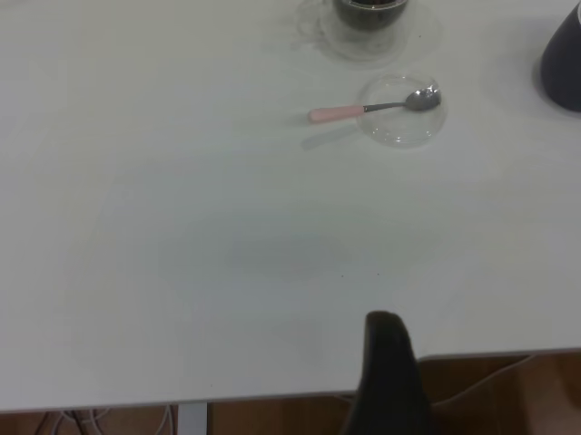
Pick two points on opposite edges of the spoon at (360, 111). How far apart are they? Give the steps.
Actual size ≈ 13.3 cm
Edge pixels: (311, 121), (440, 96)
Size in the image = sqrt((440 - 311)^2 + (121 - 96)^2) = 131 px
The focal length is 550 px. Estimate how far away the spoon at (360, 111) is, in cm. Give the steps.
Distance from the camera = focal length * actual size / size in the image = 550 * 13.3 / 131 = 55.8 cm
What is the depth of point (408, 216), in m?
0.515
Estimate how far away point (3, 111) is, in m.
0.568
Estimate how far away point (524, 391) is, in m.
1.205
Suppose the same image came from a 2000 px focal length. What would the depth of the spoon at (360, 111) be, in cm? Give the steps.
Distance from the camera = focal length * actual size / size in the image = 2000 * 13.3 / 131 = 203.1 cm
